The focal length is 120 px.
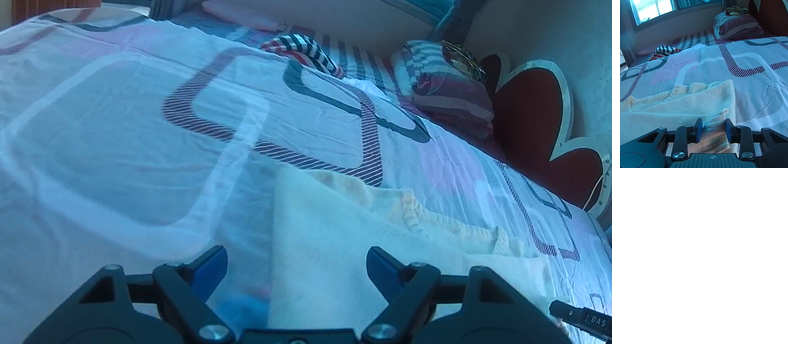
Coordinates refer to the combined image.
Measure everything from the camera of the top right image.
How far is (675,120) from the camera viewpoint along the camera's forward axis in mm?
189

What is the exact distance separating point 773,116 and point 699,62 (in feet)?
0.881

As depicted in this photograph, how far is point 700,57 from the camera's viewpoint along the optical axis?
393 millimetres

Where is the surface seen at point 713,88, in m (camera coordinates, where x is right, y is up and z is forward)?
(0.019, -0.010, 0.234)

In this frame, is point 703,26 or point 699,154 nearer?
point 699,154

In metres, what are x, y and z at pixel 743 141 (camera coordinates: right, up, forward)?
(0.026, -0.037, 0.067)

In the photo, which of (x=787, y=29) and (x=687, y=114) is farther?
(x=787, y=29)

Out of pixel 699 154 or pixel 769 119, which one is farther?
pixel 769 119

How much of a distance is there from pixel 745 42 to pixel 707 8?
161.5 centimetres

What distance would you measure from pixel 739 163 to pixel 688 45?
143.9 centimetres

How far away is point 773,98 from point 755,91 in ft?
0.131

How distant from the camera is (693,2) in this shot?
200.5 centimetres

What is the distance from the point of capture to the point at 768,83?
0.749 feet

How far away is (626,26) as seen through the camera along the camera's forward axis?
160.1 centimetres

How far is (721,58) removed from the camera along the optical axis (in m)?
0.356

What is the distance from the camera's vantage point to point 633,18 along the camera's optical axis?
1596 mm

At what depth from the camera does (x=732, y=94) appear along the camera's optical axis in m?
0.212
